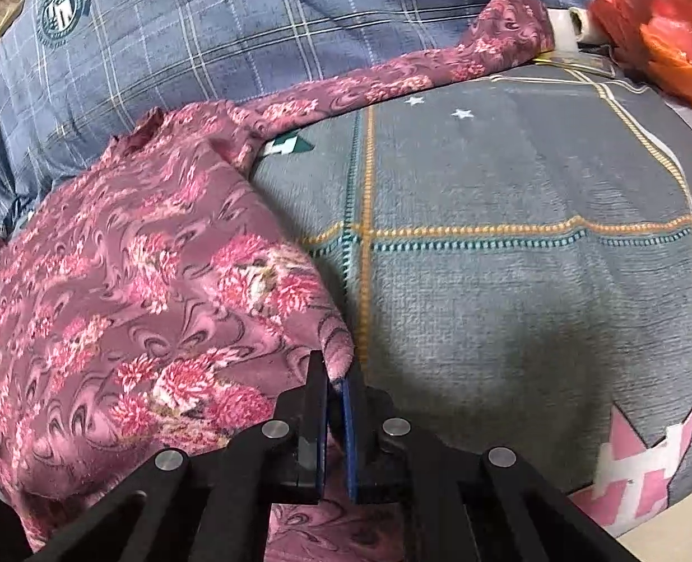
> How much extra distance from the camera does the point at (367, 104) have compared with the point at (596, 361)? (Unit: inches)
6.1 in
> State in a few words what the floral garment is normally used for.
Wearing on the body
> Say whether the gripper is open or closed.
The gripper is closed, or very nearly so.
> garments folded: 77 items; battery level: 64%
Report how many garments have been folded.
77 items
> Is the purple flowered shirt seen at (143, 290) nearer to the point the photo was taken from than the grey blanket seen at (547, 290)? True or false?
false
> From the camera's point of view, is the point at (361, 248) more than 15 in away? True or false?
false
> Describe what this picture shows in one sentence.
A black two-fingered gripper is at a mauve garment with pink flowers and a long sleeve, spread over a grey sheet with yellow and teal lines, with blue checked fabric behind and something crinkled and orange-red in the top right corner.
